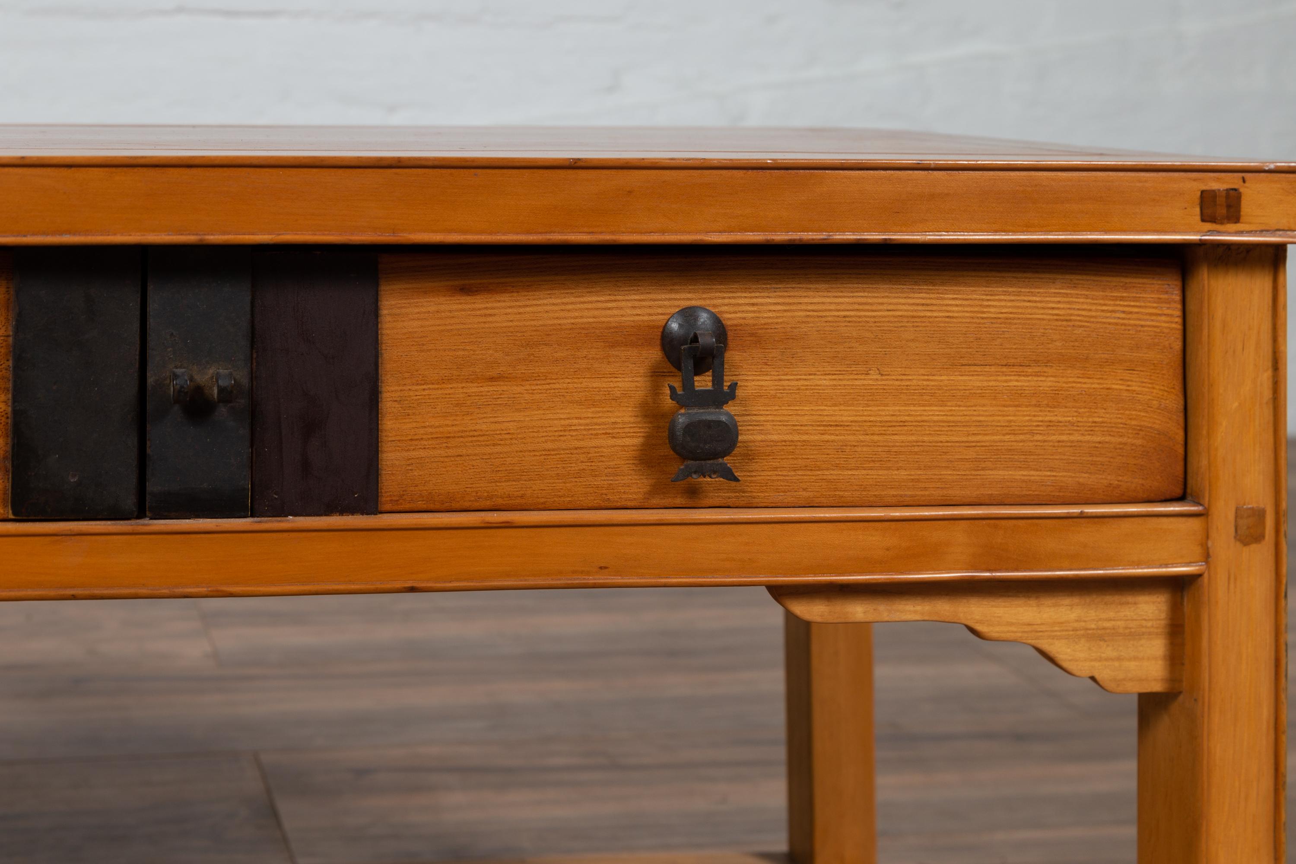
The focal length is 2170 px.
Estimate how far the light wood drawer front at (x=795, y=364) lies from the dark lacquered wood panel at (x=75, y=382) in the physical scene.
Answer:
0.306 m.
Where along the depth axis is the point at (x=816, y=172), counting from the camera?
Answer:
0.920 m.
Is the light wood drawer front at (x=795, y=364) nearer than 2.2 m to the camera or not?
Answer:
Yes.
